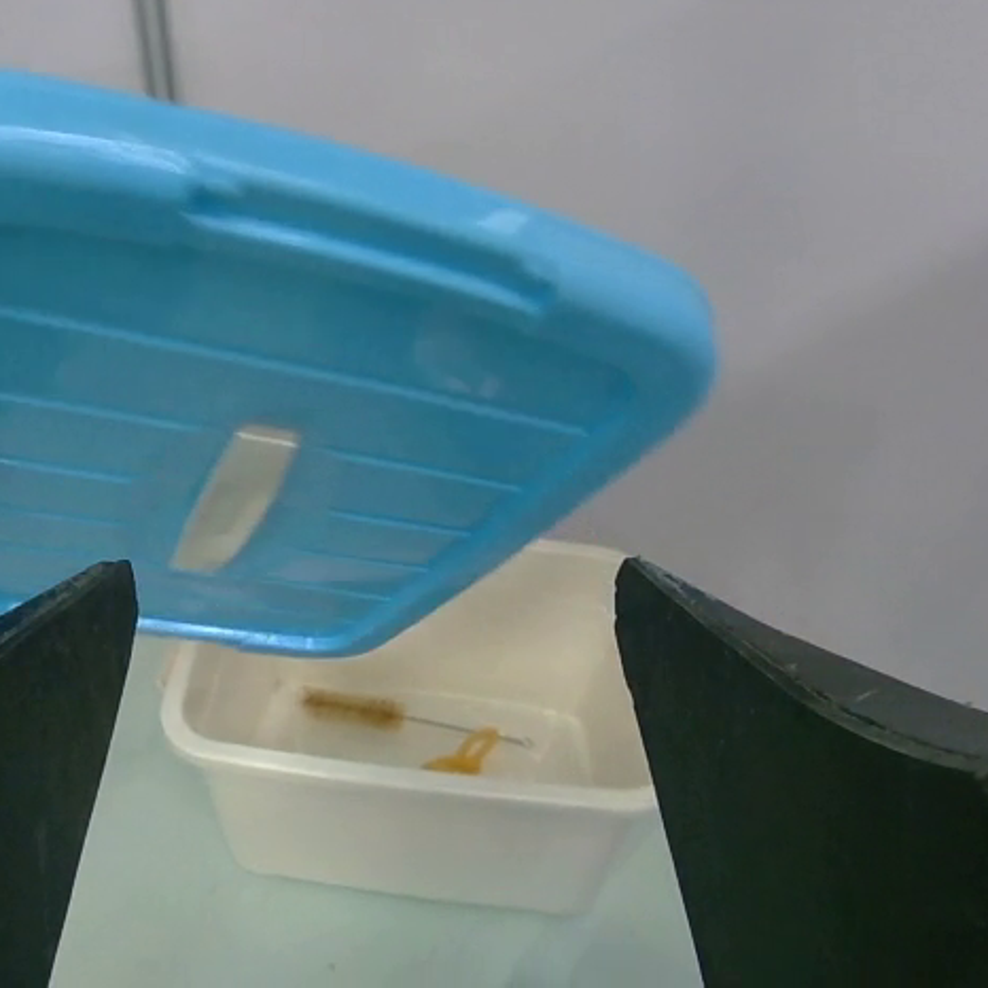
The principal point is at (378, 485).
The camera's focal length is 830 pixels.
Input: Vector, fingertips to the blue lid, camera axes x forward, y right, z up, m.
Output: (0.084, -0.021, 0.048)
